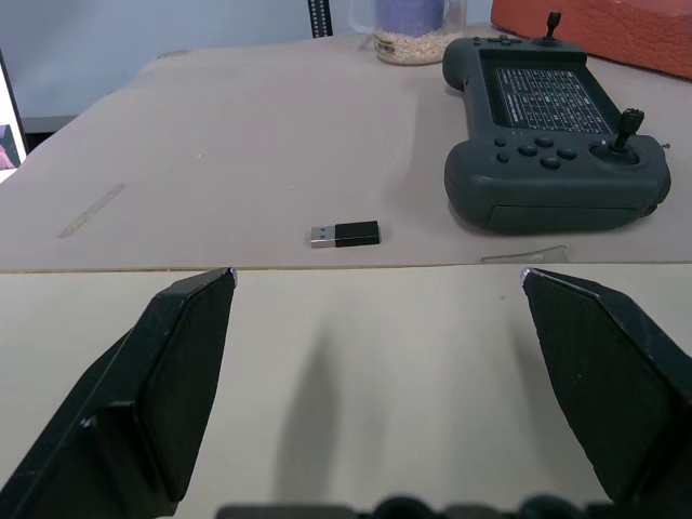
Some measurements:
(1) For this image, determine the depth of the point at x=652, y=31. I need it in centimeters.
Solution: It's 32.4 cm away.
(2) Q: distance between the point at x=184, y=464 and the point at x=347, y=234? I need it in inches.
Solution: They're about 5.8 in apart.
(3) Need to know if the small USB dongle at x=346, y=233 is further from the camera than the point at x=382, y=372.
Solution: yes
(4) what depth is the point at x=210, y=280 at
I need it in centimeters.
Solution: That's 8.8 cm.
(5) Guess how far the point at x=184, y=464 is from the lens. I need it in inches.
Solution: I'd estimate 2.8 in.
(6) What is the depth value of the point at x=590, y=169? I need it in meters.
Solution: 0.178 m.
